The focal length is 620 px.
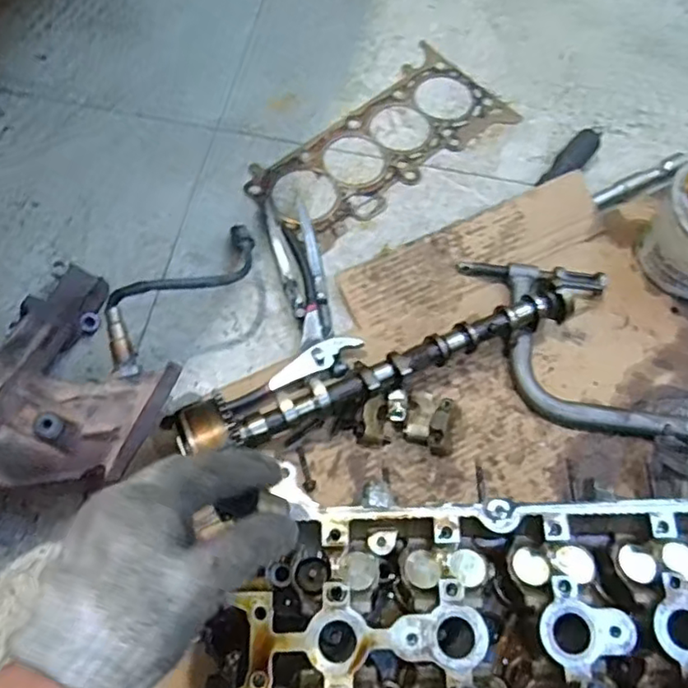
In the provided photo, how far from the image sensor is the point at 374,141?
0.728 metres

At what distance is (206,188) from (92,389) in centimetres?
29.8

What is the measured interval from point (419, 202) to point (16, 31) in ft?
1.830

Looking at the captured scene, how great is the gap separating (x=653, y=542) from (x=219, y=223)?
50.3cm

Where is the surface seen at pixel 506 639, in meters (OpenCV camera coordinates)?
(0.118, 0.215, 0.449)

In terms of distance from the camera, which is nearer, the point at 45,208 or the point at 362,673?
the point at 362,673

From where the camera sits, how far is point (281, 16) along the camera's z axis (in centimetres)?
81.1

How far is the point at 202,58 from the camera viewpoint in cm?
76.8

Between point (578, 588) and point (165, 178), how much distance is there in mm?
573

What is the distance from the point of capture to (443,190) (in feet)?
2.303

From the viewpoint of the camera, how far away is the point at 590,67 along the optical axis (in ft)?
2.615

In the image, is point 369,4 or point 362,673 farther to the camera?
point 369,4

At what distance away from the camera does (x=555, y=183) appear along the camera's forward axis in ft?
2.211

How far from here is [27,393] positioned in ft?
1.483

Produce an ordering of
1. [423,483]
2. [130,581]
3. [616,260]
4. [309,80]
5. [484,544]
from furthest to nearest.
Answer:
[309,80] → [616,260] → [423,483] → [484,544] → [130,581]

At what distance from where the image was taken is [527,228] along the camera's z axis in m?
0.662

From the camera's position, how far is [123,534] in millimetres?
288

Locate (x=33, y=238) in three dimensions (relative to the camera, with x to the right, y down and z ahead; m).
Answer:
(-0.327, -0.111, 0.649)

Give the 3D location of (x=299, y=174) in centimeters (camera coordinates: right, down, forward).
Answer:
(-5.1, -19.3, 70.4)

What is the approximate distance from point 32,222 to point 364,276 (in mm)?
359

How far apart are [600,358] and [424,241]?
0.698 feet

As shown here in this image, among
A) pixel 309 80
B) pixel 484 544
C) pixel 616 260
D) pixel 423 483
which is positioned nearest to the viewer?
pixel 484 544

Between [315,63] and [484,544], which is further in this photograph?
[315,63]
